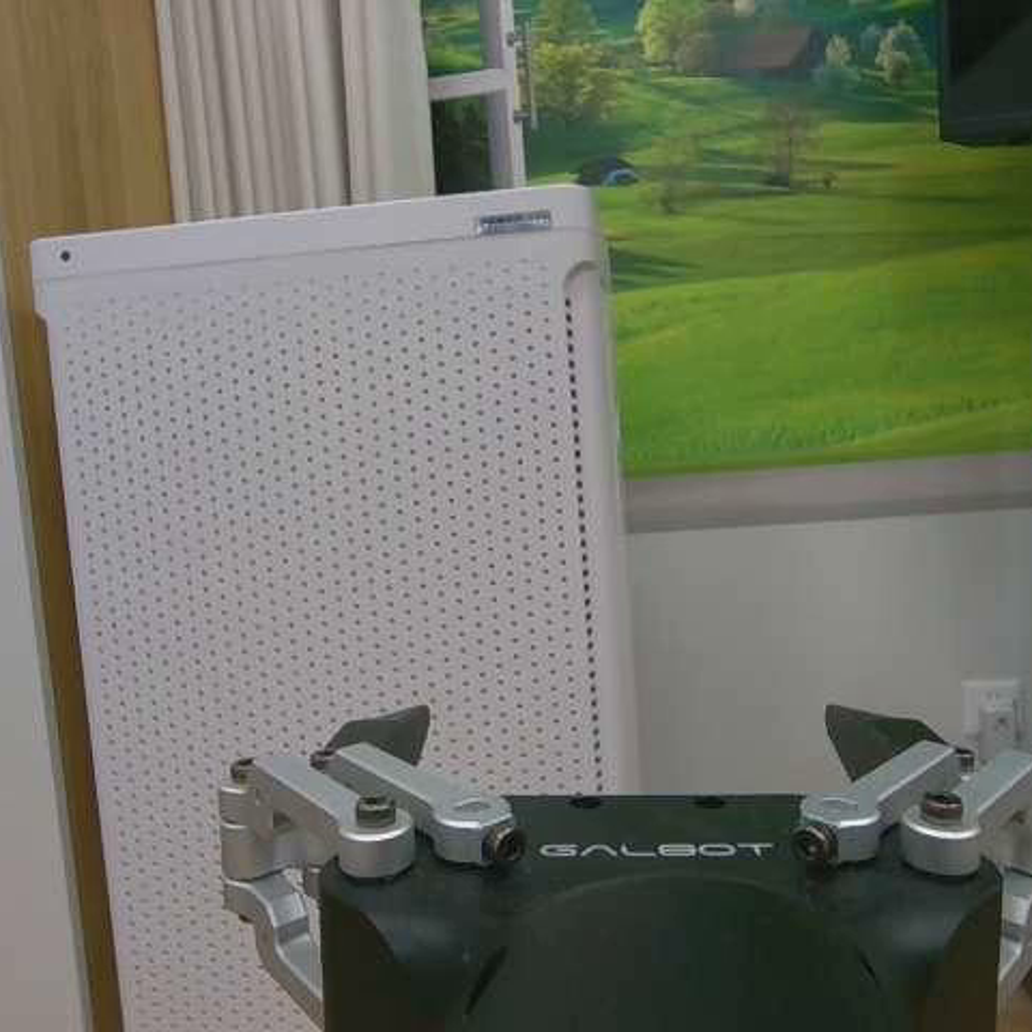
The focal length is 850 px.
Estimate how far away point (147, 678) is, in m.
0.862
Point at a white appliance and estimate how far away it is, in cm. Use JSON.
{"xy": [327, 583], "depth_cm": 83.1}
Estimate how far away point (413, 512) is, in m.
0.815
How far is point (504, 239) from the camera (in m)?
0.781
